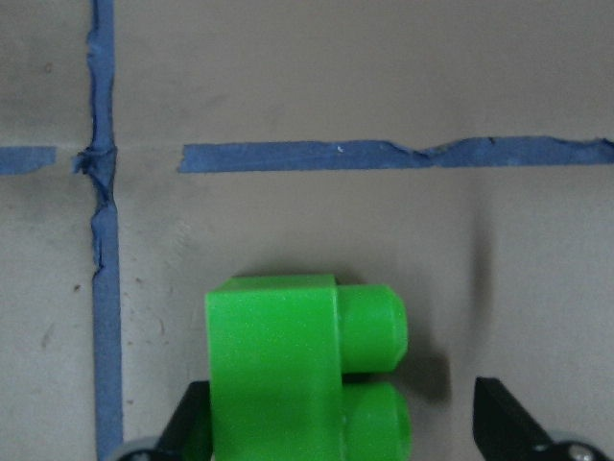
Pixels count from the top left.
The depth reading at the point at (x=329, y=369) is 13 centimetres.
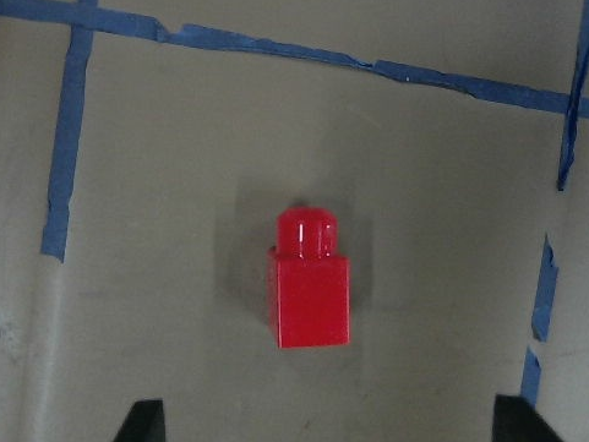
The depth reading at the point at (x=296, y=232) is 24 centimetres.
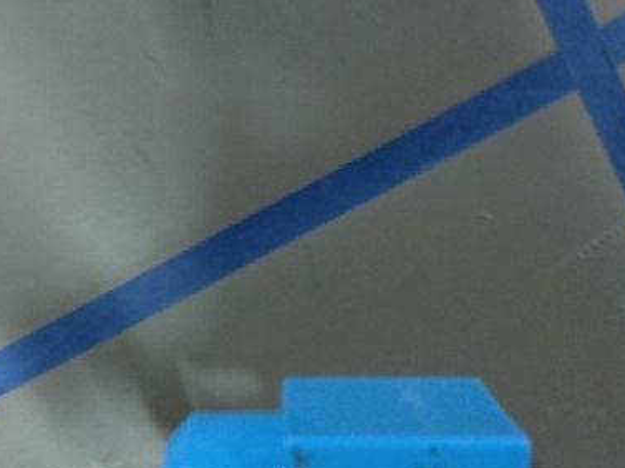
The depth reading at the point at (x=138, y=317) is 18 centimetres.
